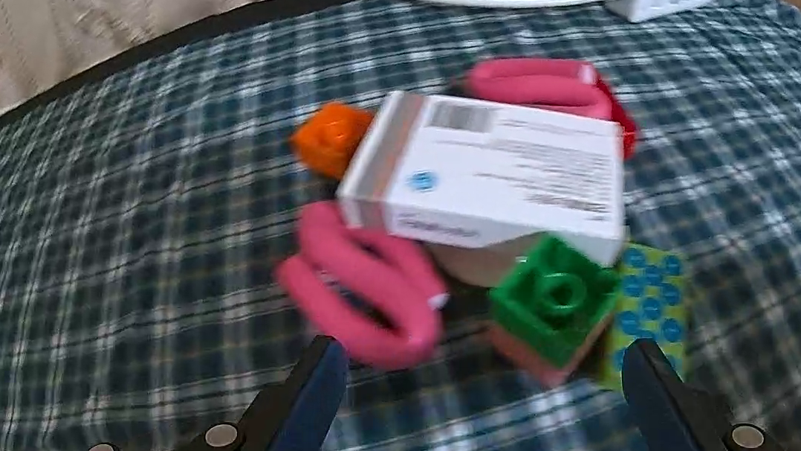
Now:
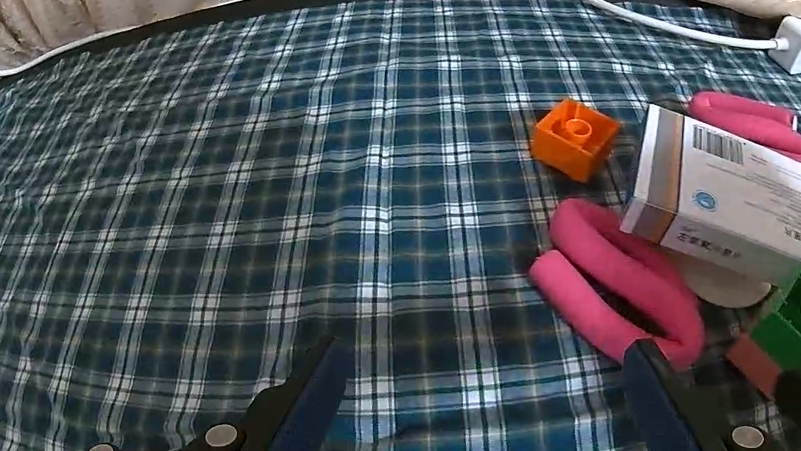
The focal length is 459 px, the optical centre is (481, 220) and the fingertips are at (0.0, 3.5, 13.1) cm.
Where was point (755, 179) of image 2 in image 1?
[500, 146]
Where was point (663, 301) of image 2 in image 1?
[391, 294]
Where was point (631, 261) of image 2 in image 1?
[365, 256]
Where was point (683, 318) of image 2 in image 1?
[411, 309]
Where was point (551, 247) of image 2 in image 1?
[295, 253]
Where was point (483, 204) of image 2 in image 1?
[258, 220]
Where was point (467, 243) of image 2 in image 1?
[240, 259]
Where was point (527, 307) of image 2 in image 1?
[286, 311]
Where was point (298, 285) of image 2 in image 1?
[115, 316]
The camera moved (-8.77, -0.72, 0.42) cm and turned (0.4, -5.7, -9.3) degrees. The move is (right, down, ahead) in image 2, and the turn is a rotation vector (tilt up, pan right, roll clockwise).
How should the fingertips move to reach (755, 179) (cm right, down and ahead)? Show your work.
In image 1: (500, 146)
Lens distortion: too large to triangulate
Depth by eye ≈ 17.0 cm
Right of the camera ≈ 11.6 cm
Down from the camera ≈ -1.7 cm
From the fingertips = (right, down, depth) - fingertips = (11.6, -1.7, 17.0) - (0.0, 3.5, 13.1) = (11.6, -5.2, 3.9) cm
Is that point where the fingertips would close? no
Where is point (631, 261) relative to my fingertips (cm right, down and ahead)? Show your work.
In image 1: (365, 256)
Lens distortion: small
With the camera's turn undone = (365, 256) rotated by (-0.4, 5.7, 9.3) degrees = (408, 243)
Parallax in x = 408 - 631 = -223 px
Pixels from centre = 408 - 481 = -73 px
Depth = (focal length × move right - pixels from centre × move ahead) / parallax = (459 × (-8.77) - (-73) × 0.42) / (-223) = (-4025.43 - (-30.66)) / (-223) = -3994.77 / (-223) = 17.9 cm
Right of the camera ≈ 6.1 cm
Down from the camera ≈ 1.7 cm
From the fingertips = (right, down, depth) - fingertips = (6.1, 1.7, 17.9) - (0.0, 3.5, 13.1) = (6.1, -1.8, 4.8) cm
Is that point where the fingertips would close? no
